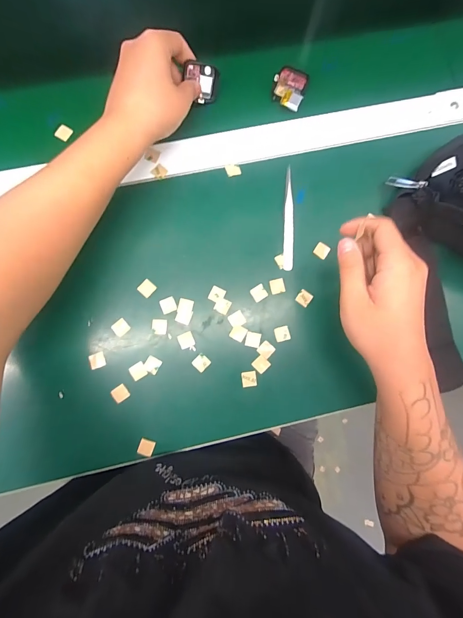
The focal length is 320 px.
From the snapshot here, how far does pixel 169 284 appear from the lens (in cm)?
35.8

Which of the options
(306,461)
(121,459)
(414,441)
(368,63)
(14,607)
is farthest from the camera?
(368,63)

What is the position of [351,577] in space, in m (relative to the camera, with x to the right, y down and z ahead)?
(0.075, 0.166, 0.201)

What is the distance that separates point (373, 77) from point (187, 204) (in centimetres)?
51.1

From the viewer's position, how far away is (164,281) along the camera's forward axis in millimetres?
358

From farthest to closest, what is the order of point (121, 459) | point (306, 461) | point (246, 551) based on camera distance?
point (306, 461)
point (121, 459)
point (246, 551)

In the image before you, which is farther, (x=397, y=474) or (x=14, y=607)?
(x=397, y=474)

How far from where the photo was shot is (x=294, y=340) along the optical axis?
359 millimetres

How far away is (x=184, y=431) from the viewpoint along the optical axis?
0.346 metres

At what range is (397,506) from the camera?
321 millimetres

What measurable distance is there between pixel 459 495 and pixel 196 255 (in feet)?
1.125

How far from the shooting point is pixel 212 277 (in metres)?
0.362

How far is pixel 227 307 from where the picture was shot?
357 mm

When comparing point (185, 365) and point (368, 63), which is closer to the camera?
point (185, 365)

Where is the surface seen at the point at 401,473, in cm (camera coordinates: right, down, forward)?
(16.2, 15.6, 30.8)

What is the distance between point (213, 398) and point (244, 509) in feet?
0.380

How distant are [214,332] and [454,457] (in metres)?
0.254

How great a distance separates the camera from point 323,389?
355 millimetres

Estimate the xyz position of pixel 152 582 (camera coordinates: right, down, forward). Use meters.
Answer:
(-0.046, 0.161, 0.191)

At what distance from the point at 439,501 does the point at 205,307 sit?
287 mm

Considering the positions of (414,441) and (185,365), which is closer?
(414,441)

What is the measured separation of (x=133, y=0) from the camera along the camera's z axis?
2.796 feet

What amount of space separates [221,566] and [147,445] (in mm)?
169
